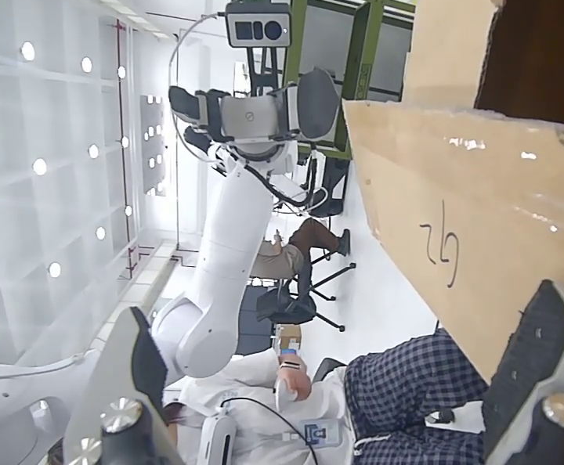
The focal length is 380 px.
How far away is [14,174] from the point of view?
16.489ft

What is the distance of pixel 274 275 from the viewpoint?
2.969 metres

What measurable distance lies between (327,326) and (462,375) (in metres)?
2.806

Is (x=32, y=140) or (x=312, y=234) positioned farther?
(x=32, y=140)

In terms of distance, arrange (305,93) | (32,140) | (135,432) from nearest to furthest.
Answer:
(135,432) < (305,93) < (32,140)

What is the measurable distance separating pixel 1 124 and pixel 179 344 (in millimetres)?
5453

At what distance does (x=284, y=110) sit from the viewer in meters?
0.388

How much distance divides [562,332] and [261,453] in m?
0.873

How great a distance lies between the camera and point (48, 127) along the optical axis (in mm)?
5492

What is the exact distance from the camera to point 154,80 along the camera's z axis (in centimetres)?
677.7

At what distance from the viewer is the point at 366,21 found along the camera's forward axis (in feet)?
5.069

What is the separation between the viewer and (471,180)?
12.9cm

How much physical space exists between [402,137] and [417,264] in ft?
0.223

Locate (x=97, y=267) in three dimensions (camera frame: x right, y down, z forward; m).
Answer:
(-2.935, 0.582, 6.419)

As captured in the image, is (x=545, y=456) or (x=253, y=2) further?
(x=253, y=2)

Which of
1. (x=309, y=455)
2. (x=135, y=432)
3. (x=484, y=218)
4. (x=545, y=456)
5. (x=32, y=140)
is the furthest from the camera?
(x=32, y=140)

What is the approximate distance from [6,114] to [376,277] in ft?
15.713

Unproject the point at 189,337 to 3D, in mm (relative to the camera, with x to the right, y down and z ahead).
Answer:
(-130, 145, 529)

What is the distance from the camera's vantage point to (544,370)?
68 mm

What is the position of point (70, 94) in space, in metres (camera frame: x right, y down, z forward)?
(-2.897, -1.879, 5.847)

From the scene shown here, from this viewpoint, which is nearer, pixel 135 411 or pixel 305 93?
pixel 135 411

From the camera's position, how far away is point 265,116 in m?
0.398

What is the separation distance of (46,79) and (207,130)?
6126 millimetres
